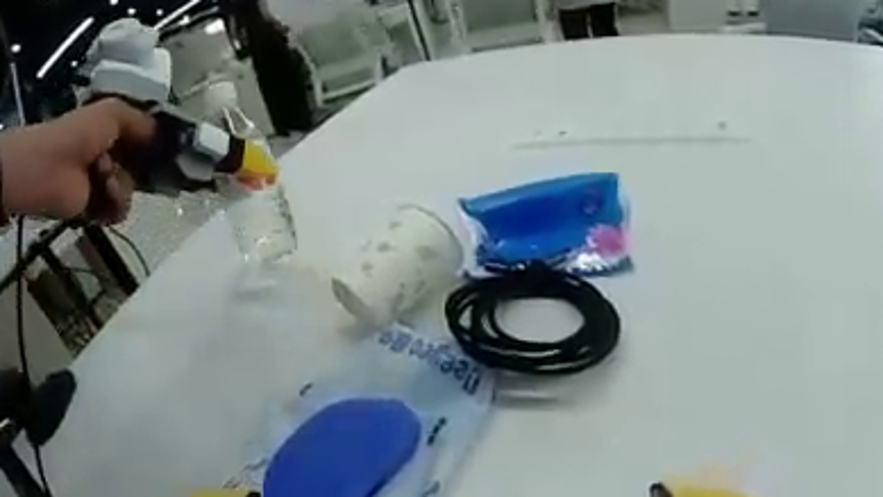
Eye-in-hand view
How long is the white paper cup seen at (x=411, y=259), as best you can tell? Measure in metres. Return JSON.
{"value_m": 0.092}

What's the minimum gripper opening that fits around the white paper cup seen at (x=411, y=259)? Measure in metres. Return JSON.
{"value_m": 0.057}

